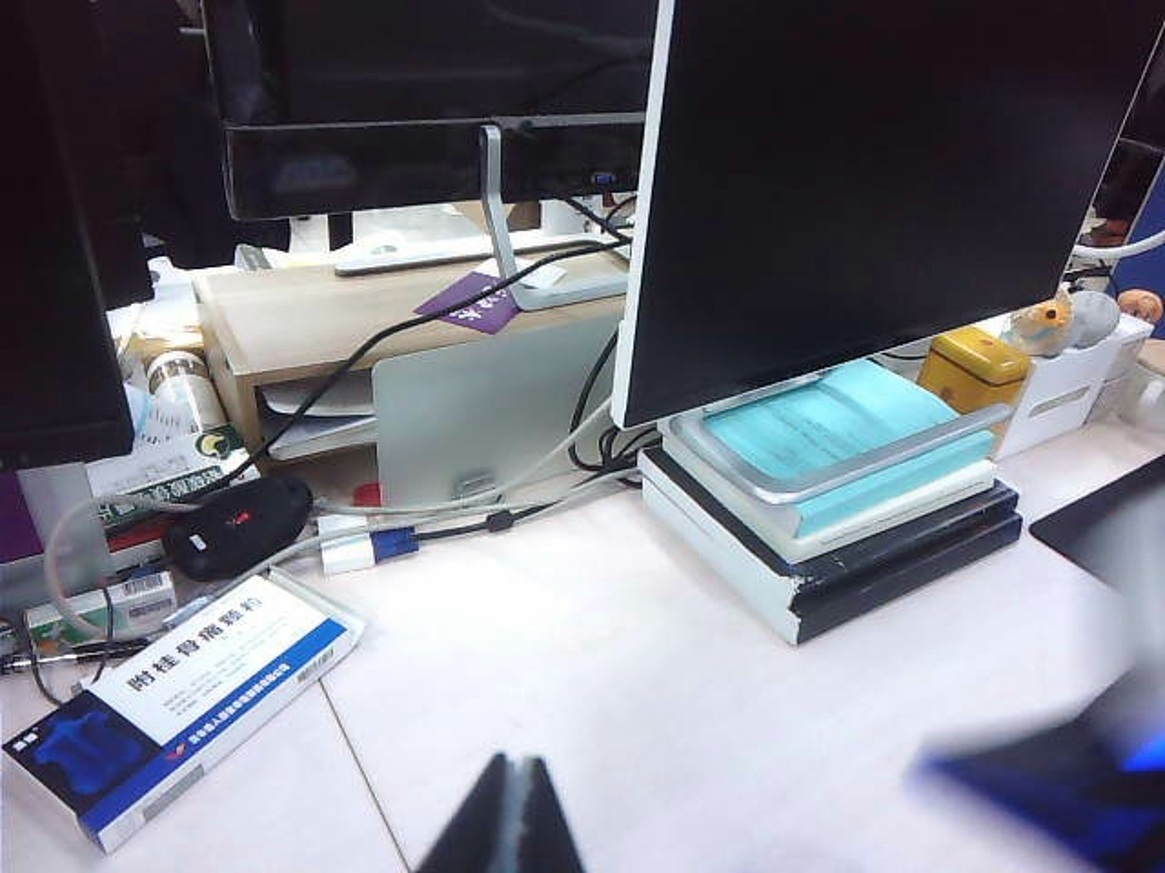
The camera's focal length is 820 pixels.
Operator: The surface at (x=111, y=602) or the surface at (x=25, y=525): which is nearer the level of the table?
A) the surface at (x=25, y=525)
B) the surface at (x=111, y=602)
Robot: B)
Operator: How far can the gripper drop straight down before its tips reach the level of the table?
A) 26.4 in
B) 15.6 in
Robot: B)
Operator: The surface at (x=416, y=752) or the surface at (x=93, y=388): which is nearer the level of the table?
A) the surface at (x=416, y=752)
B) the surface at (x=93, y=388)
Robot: A)
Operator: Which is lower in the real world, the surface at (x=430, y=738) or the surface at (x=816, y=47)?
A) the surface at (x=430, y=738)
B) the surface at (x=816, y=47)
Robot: A)
